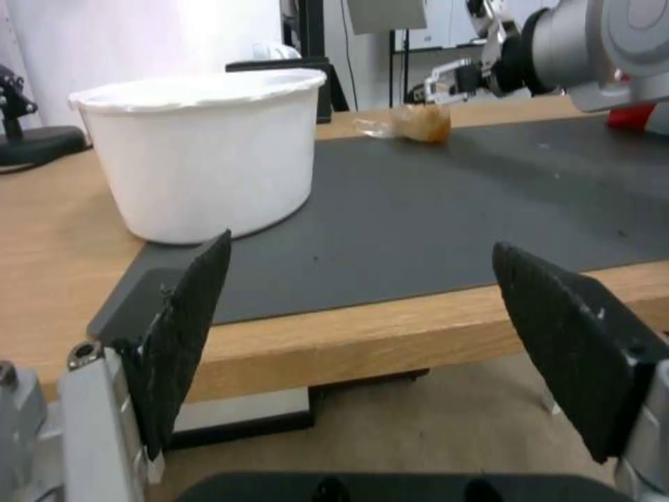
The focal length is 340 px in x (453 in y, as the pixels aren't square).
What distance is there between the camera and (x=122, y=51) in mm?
720

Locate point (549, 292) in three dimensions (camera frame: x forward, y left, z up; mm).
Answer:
(96, -63, -9)

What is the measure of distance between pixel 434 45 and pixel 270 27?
2.39 metres

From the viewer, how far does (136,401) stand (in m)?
0.08

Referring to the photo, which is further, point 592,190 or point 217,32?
point 217,32

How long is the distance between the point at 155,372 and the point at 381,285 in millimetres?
166

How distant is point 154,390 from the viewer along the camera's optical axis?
0.08 meters

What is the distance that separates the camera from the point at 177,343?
0.299ft

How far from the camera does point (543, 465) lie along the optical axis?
99.8 cm

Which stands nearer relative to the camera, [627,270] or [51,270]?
[627,270]

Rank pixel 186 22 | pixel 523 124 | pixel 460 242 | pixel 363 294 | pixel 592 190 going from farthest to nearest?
pixel 186 22 → pixel 523 124 → pixel 592 190 → pixel 460 242 → pixel 363 294

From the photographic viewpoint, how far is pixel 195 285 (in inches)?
4.01

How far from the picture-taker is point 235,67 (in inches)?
24.91

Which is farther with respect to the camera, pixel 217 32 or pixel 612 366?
pixel 217 32

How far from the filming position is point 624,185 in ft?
1.13

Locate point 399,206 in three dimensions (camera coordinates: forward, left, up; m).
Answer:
(0.331, -0.066, 0.033)

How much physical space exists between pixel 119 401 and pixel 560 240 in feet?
0.98

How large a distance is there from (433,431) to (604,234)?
95.7 centimetres

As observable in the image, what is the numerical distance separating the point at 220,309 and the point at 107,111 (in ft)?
0.44

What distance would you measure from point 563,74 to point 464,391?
3.417ft

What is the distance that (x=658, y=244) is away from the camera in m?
0.25

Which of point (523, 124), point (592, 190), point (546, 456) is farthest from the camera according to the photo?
point (546, 456)

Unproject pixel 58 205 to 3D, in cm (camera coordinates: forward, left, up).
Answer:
(39.0, 31.9, 4.0)
